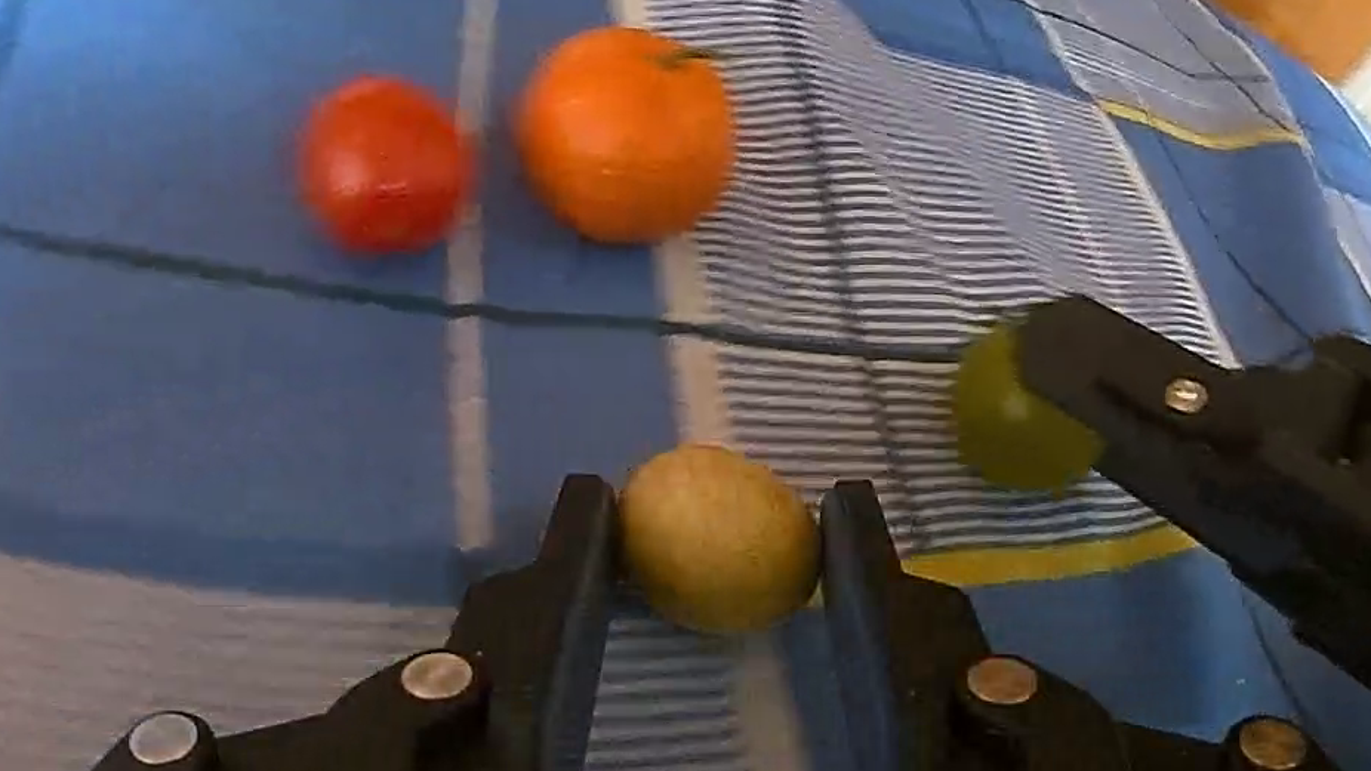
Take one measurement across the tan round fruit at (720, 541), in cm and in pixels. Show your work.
Real span ≈ 2.4 cm
Edges: (720, 447), (720, 632)
Apparent span = 632 − 447 = 185 px
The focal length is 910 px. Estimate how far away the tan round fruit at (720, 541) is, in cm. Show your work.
Distance from the camera = focal length × real span ÷ apparent span = 910 × 2.4 ÷ 185 = 11.8 cm
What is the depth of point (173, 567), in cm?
9.7
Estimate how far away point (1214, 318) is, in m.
0.243
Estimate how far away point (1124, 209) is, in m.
0.256
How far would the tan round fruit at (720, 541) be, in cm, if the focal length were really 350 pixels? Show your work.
Distance from the camera = focal length × real span ÷ apparent span = 350 × 2.4 ÷ 185 = 4.5 cm
